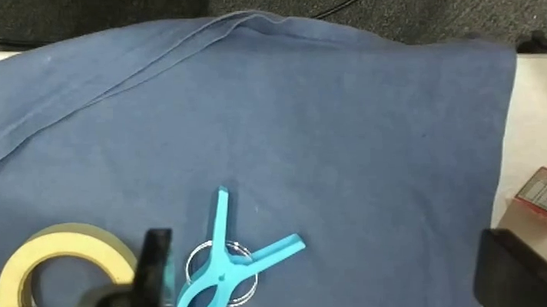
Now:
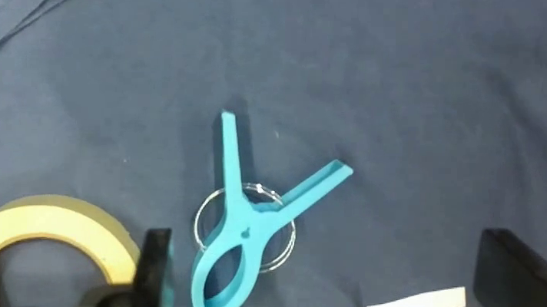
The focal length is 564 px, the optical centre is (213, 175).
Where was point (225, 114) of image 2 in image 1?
[221, 189]
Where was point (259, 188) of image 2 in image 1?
[236, 245]
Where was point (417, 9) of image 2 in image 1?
[370, 138]
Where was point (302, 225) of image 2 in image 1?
[263, 277]
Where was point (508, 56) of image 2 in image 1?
[430, 181]
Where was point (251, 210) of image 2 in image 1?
[228, 261]
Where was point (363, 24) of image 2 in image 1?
[330, 142]
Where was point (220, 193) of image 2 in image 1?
[209, 244]
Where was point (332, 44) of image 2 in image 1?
[306, 152]
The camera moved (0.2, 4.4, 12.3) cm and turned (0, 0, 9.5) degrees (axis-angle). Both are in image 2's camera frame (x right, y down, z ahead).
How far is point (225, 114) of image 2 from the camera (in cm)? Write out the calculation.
In image 1: (221, 189)
Lens distortion: small
With the camera's turn undone = (221, 189) rotated by (0, 0, -9.5) degrees = (223, 187)
Parallax in y = 187 - 114 = 73 px
Pixels from centre = 187 - 175 = 12 px
Depth = (focal length * move down - pixels from centre * move ahead) / parallax = (564 * 4.4 - 12 * 12.3) / 73 = (2481.6 - 147.6) / 73 = 2334 / 73 = 32.0 cm
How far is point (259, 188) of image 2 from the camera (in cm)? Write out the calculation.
In image 1: (236, 245)
Lens distortion: small
With the camera's turn undone = (236, 245) rotated by (0, 0, -9.5) degrees = (247, 240)
Parallax in y = 240 - 188 = 52 px
Pixels from centre = 240 - 175 = 65 px
Depth = (focal length * move down - pixels from centre * move ahead) / parallax = (564 * 4.4 - 65 * 12.3) / 52 = (2481.6 - 799.5) / 52 = 1682.1 / 52 = 32.3 cm
